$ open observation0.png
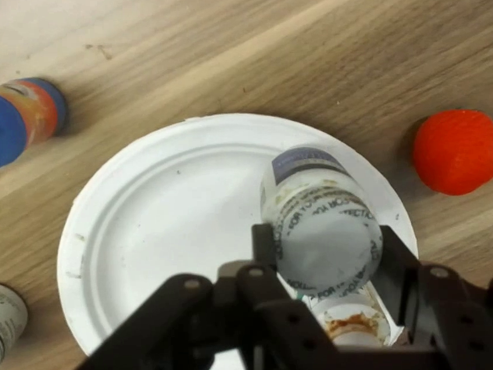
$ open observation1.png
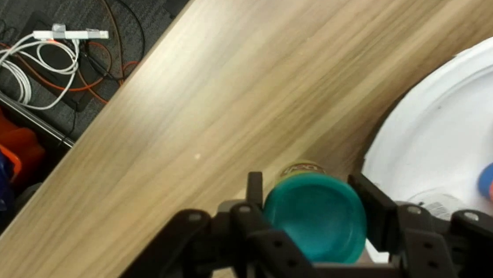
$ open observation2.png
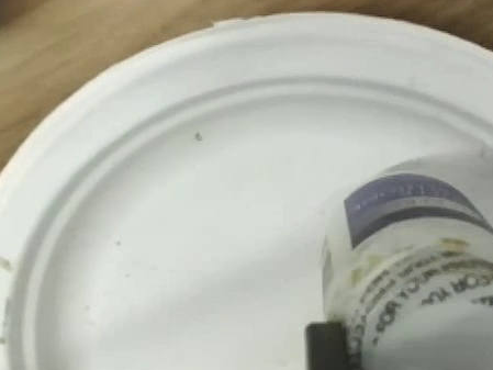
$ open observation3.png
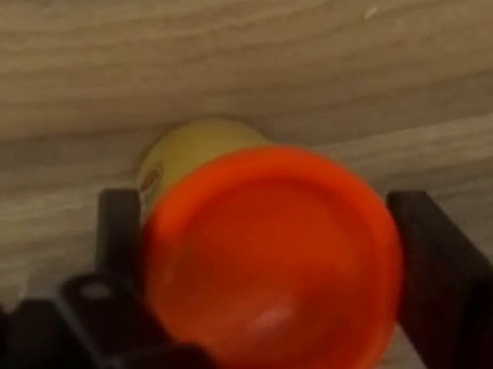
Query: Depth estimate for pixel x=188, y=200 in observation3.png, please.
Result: 15.1 centimeters.
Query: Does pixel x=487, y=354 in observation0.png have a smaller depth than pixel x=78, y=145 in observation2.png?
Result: Yes.
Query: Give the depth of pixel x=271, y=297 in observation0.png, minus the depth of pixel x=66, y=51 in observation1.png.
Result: -118.3 centimeters.
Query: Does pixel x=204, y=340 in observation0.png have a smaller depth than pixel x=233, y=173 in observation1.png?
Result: Yes.
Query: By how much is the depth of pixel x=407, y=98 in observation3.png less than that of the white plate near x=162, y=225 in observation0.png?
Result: 4.9 centimeters.
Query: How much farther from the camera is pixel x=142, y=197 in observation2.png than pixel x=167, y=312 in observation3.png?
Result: 9.0 centimeters.
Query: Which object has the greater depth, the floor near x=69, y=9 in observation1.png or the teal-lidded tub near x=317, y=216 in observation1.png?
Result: The floor.
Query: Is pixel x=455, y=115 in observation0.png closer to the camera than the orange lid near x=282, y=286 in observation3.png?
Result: No.
